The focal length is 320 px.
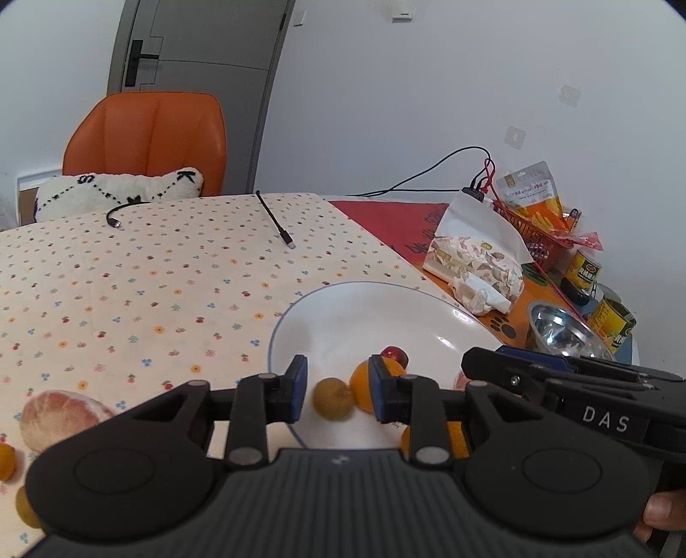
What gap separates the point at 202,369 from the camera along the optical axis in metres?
0.207

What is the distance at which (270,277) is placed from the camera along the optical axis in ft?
1.058

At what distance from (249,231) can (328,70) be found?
1.125 meters

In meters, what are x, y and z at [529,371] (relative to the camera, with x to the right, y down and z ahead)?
(0.090, 0.040, 0.128)

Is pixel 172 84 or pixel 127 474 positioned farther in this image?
pixel 172 84

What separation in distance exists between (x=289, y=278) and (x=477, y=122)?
2.444ft

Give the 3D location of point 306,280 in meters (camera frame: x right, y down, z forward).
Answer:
(-0.035, -0.007, 0.335)

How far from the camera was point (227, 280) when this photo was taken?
0.299 metres

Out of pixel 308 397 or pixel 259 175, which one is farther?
pixel 259 175

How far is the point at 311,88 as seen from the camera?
1229 millimetres

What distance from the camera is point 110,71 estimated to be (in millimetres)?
891

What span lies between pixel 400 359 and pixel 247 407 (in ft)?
0.537

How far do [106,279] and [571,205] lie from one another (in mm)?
877

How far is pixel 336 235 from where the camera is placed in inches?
17.78

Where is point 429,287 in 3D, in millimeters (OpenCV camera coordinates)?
(107, 1, 373)

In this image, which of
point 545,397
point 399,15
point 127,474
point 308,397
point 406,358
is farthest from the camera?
point 399,15

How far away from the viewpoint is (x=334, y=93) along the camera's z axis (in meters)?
1.136

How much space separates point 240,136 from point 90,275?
155.4cm

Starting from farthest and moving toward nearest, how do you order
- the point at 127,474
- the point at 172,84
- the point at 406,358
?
1. the point at 172,84
2. the point at 406,358
3. the point at 127,474

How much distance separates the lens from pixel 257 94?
4.747ft

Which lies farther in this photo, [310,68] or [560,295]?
[310,68]

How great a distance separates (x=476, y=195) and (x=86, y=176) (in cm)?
89.0

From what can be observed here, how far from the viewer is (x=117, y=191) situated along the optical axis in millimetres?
593
